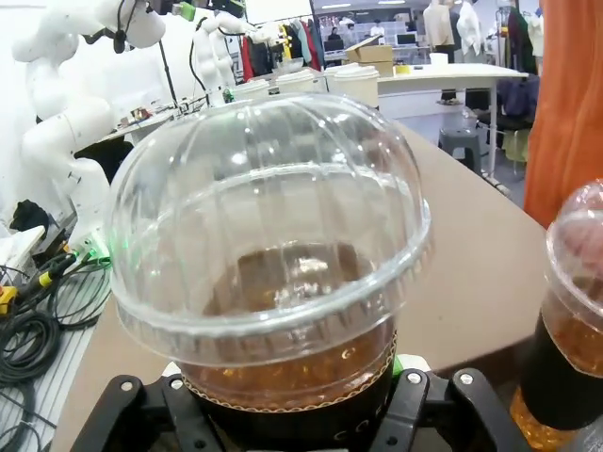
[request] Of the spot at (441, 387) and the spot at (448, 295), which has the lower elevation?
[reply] The spot at (448, 295).
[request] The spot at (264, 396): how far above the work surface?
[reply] About 170 millimeters.
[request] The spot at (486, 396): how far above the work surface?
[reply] About 153 millimeters.
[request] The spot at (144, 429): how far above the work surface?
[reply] About 157 millimeters.
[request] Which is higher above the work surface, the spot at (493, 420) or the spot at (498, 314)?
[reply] The spot at (493, 420).
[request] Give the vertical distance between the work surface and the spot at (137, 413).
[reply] About 164 millimeters.
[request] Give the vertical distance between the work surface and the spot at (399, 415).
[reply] About 160 millimeters.
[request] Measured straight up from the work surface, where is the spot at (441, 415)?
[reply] About 146 millimeters.
